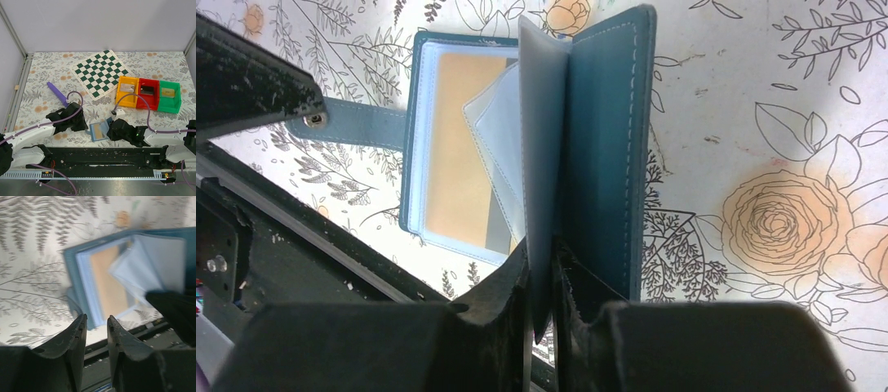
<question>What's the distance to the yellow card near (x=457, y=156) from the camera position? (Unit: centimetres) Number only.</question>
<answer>17.2</answer>
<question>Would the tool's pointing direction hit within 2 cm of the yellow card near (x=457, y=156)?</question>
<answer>No.</answer>
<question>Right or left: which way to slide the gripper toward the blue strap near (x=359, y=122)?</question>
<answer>left</answer>
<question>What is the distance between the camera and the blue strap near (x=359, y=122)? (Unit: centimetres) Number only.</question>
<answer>19.8</answer>
